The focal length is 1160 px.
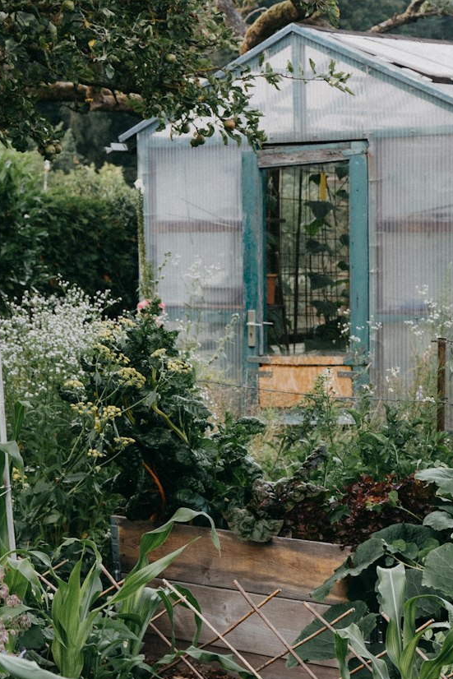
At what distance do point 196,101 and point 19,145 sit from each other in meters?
0.81

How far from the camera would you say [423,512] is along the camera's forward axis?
3526 mm

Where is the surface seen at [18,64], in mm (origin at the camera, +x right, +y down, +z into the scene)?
(-825, -1092, 4627)

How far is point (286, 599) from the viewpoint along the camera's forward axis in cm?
360

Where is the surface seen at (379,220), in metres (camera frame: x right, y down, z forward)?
(1.17, -0.91, 8.85)

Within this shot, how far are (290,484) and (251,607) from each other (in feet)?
1.41

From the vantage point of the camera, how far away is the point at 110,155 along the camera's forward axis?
69.0 feet

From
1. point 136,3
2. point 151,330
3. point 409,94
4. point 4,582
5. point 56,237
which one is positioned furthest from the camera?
point 56,237

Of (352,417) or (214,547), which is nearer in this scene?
(214,547)

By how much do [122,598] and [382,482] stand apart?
1.15 m

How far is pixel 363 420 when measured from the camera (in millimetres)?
5055

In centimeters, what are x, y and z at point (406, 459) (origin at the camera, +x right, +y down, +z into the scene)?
(59, 40, 381)

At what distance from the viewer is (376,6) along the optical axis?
90.9ft

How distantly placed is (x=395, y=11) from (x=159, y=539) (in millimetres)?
26869

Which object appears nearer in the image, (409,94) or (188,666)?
(188,666)

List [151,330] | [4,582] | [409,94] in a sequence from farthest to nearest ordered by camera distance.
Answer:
[409,94] → [151,330] → [4,582]

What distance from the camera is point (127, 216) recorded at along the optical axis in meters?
13.2

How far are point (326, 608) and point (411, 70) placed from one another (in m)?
6.12

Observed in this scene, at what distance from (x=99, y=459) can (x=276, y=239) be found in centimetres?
556

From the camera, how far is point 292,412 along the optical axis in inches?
342

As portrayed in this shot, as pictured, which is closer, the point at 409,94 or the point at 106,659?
the point at 106,659

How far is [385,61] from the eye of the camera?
8.81m

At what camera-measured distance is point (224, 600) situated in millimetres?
3793
